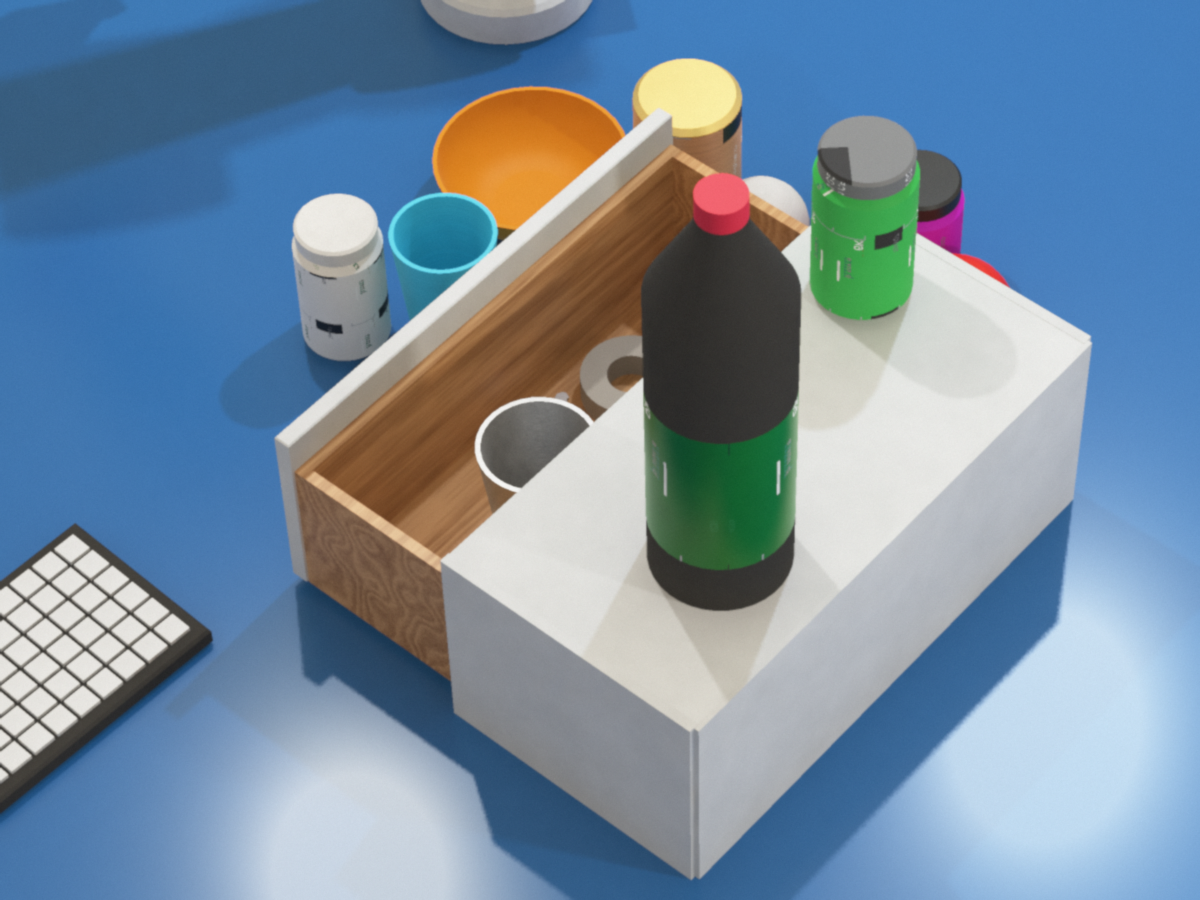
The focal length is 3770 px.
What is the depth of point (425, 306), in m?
2.50
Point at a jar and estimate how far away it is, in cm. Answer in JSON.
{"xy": [864, 218], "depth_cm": 227.6}
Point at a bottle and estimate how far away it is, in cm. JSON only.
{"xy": [720, 405], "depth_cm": 206.9}
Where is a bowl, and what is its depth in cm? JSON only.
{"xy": [521, 149], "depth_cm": 265.7}
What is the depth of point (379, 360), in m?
2.36
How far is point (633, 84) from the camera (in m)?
2.71
